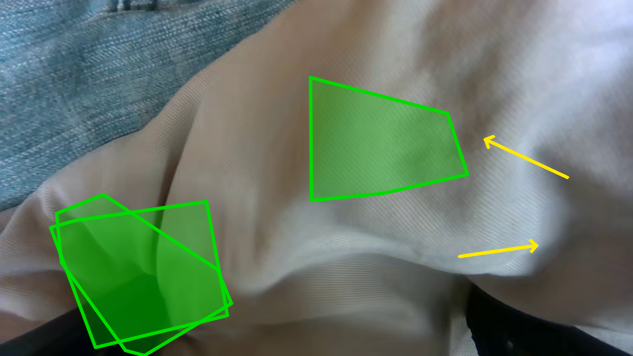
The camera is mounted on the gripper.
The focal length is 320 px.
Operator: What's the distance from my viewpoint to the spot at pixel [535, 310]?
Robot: 7.4 centimetres
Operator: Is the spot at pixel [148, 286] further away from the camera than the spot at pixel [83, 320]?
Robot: Yes
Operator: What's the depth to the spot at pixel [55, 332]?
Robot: 6.0 centimetres
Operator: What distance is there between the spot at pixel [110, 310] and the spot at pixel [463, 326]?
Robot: 9.2 centimetres
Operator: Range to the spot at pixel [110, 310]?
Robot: 7.2 centimetres
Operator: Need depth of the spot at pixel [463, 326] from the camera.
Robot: 9.1 centimetres
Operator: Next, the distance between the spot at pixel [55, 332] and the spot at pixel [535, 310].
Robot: 10.1 centimetres
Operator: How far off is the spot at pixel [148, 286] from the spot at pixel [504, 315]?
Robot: 9.1 centimetres
